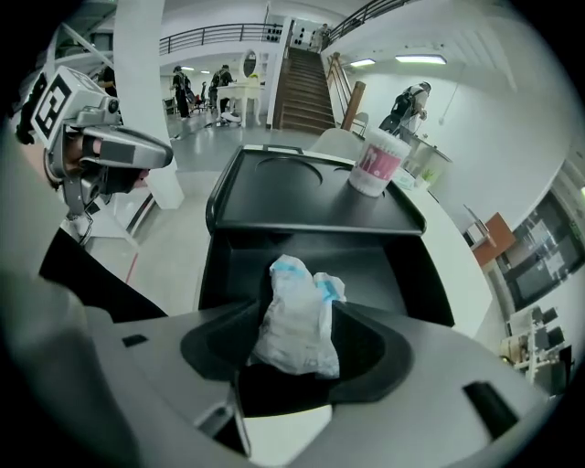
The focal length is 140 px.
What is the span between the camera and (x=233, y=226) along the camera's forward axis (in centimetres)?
9.7

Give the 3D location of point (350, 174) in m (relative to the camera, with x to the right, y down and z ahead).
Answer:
(0.077, -0.086, 0.179)

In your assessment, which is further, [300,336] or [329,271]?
[329,271]

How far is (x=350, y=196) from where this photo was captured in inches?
6.01

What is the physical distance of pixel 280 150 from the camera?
35.4 centimetres

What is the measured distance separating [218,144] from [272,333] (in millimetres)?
2499

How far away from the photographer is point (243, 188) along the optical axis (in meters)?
0.123

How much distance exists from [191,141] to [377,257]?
9.881 ft

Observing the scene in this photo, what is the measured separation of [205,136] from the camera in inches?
75.77

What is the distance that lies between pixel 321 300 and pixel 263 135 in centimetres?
279.3

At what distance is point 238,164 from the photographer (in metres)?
0.144

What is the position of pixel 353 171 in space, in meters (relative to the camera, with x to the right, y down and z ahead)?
(0.078, -0.086, 0.170)

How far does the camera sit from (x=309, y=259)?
162 millimetres

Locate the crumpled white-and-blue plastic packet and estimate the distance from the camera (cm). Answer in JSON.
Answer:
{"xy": [294, 338], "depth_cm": 7.8}

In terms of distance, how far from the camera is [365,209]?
5.56 inches

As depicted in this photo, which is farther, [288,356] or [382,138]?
[382,138]

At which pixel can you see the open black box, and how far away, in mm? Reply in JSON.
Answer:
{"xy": [228, 267], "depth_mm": 131}

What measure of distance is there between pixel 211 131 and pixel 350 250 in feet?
11.004

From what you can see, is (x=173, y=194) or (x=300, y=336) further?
(x=173, y=194)
